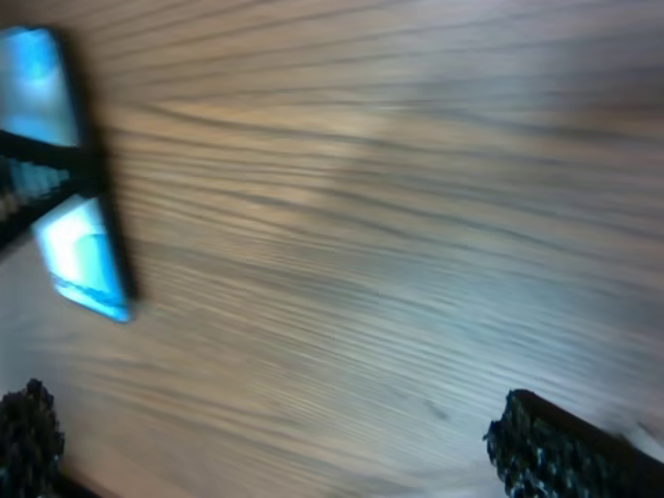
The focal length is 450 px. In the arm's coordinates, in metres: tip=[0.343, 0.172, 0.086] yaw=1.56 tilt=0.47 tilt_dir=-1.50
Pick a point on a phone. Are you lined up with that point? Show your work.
Phone: at (86, 257)
Where the gripper would land: (398, 240)
Offset right in the image ~ -0.170 m
Offset up in the image ~ -0.044 m
Image right, in the arm's axes = (cos(yaw), sin(yaw)) = (cos(1.56), sin(1.56)) = (0.011, 1.000)
Image up, in the arm's axes = (-sin(yaw), cos(yaw)) = (-1.000, 0.011)
Move = offset right * image right + offset up * image up = -0.170 * (0.011, 1.000) + (-0.044) * (-1.000, 0.011) = (0.042, -0.170) m
Goal = tip + move = (0.343, 0.172) + (0.042, -0.170) = (0.385, 0.002) m
Length of the move = sqrt(0.042**2 + (-0.170)**2) = 0.175 m
Lined up (within 0.02 m)? 0.175 >= 0.02, so no
